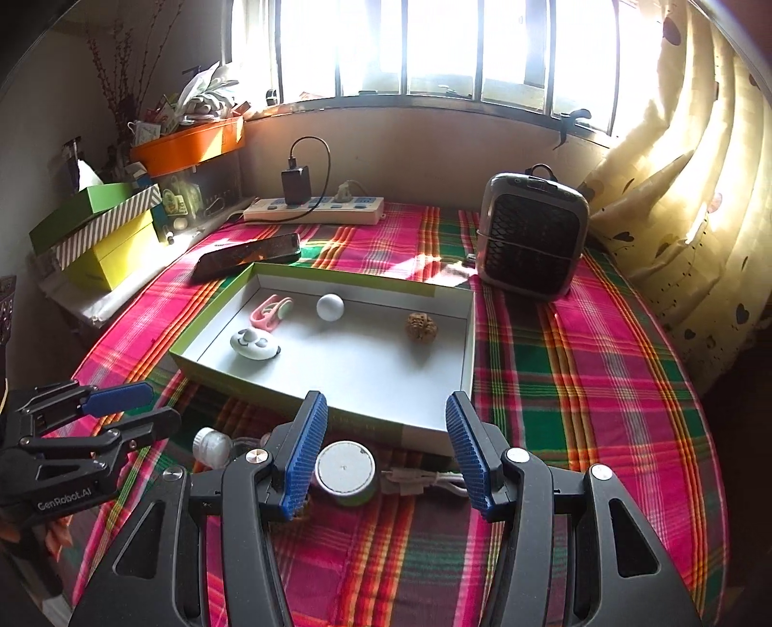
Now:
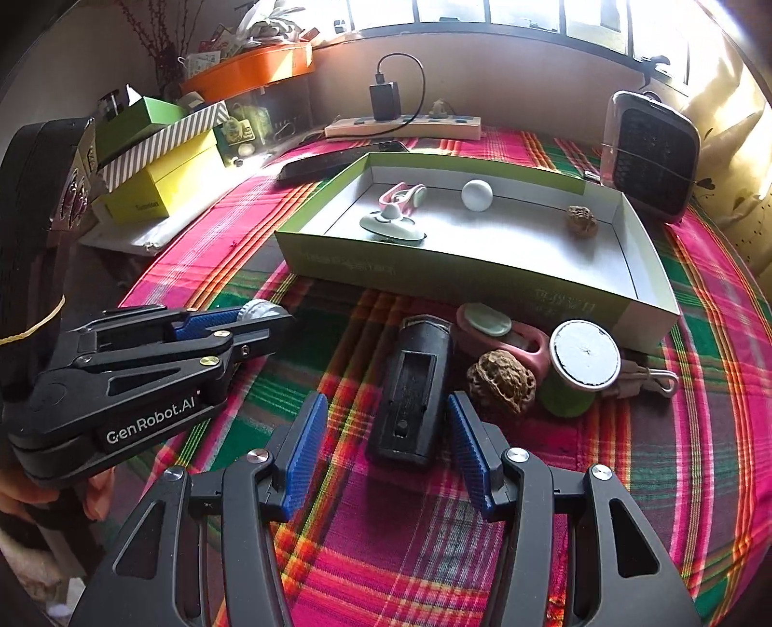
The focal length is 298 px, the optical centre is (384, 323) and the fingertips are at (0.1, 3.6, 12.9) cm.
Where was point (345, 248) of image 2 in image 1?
[209, 372]
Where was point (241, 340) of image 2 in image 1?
[130, 435]
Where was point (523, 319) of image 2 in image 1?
[329, 429]
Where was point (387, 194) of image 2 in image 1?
[259, 307]
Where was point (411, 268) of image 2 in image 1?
[249, 391]
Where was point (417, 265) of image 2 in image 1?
[251, 390]
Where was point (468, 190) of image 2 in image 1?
[322, 305]
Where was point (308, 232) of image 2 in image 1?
[188, 354]
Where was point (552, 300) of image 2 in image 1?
[340, 421]
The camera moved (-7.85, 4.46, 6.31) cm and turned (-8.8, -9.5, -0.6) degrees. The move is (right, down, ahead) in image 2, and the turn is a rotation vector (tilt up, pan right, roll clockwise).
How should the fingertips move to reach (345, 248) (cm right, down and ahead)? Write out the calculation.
Same point in image 1: (209, 372)
Lens distortion: too large to triangulate
Depth ≈ 15.7 cm
Right of the camera ≈ -2.1 cm
Down from the camera ≈ -4.1 cm
Offset = (right, down, depth) - fingertips = (-2.1, -4.1, 15.7) - (0.1, 3.6, 12.9) = (-2.2, -7.7, 2.8) cm
Would closing now pinch that exact spot? no
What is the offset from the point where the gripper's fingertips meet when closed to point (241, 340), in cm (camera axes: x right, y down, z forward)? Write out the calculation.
Same point in image 1: (130, 435)
Lens distortion: too large to triangulate
Depth ≈ 12.2 cm
Right of the camera ≈ -6.3 cm
Down from the camera ≈ 0.7 cm
Offset = (right, down, depth) - fingertips = (-6.3, 0.7, 12.2) - (0.1, 3.6, 12.9) = (-6.4, -2.9, -0.7) cm
Would closing now pinch that exact spot? no
